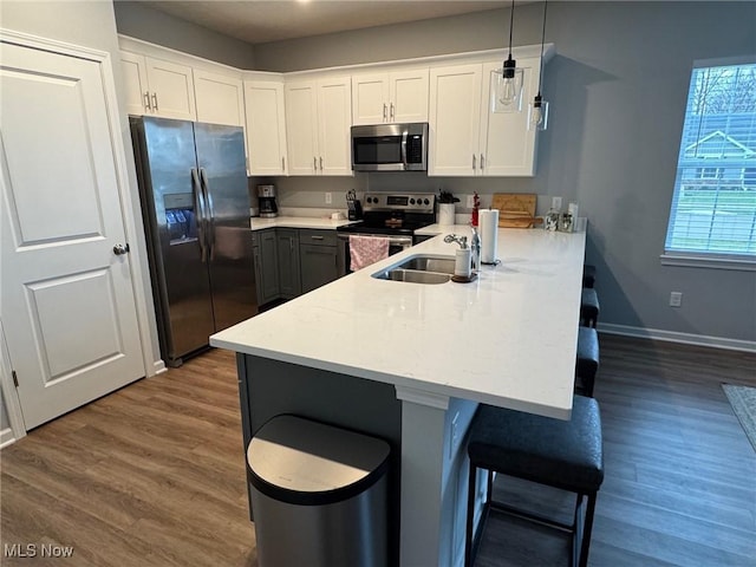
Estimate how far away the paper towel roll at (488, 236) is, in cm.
230.0
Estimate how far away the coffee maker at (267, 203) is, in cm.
487.5
